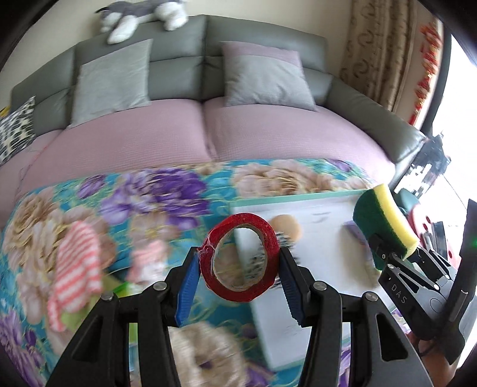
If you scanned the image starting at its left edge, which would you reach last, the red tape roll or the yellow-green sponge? The yellow-green sponge.
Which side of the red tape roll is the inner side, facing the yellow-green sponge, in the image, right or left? Right.
